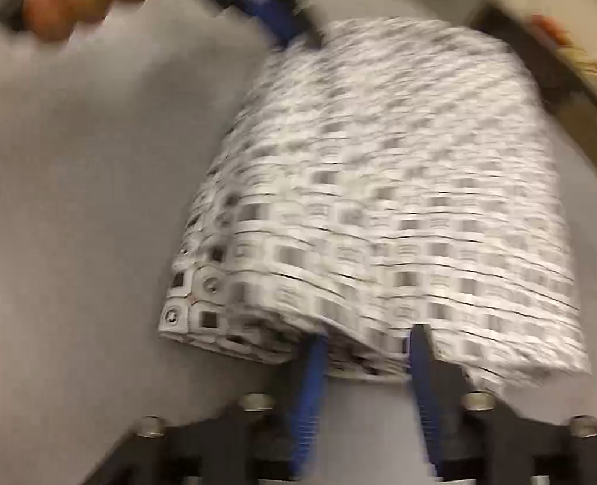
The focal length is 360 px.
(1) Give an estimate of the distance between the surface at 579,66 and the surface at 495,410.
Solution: Looks like 1607 mm.
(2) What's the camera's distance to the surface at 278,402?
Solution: Around 83 mm.
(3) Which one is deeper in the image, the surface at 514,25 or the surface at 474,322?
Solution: The surface at 514,25 is further.
